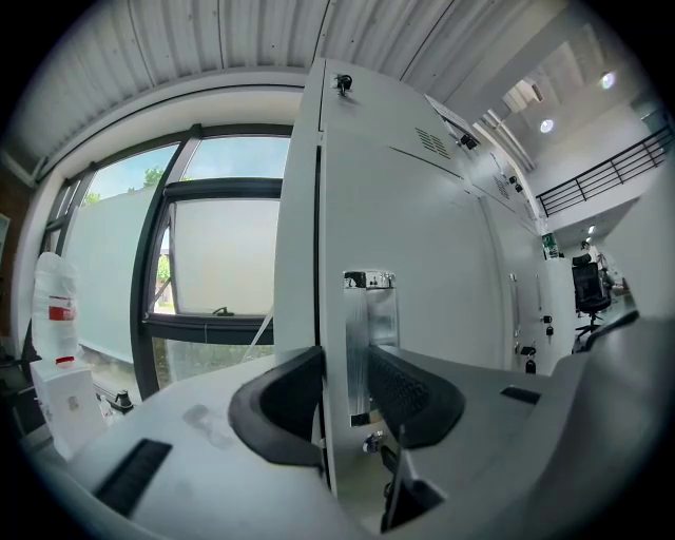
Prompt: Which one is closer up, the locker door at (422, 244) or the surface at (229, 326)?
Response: locker door at (422, 244)

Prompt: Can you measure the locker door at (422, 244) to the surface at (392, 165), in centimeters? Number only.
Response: 9.5

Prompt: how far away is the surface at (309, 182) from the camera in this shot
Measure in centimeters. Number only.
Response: 13.1

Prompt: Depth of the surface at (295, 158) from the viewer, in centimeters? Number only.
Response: 13.7

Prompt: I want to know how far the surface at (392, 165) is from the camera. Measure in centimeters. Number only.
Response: 15.4

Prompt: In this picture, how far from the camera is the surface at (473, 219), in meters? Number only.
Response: 0.178

